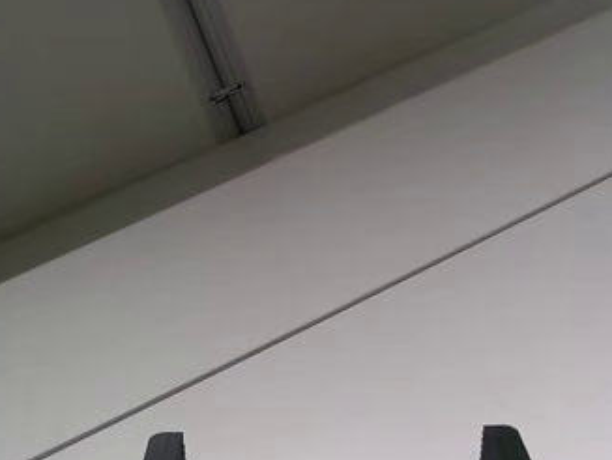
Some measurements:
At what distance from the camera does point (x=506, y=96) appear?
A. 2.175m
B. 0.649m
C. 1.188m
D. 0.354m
B.
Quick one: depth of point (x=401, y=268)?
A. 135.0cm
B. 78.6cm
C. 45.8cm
C.
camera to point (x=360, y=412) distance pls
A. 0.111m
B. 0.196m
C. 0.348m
C.
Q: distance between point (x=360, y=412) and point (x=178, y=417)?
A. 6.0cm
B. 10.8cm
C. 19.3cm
B.
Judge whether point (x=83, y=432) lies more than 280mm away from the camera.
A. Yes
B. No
A.
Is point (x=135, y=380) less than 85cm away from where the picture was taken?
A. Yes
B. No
A.
